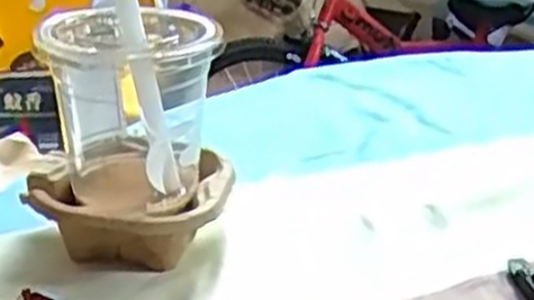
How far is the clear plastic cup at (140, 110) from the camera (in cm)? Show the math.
Endpoints: (148, 7), (148, 214)
Physical span ≈ 11.3 cm
Apparent span = 214 − 7 = 207 px
Focal length ≈ 880 px
Distance from the camera = focal length × physical span ÷ apparent span = 880 × 11.3 ÷ 207 = 48.0 cm
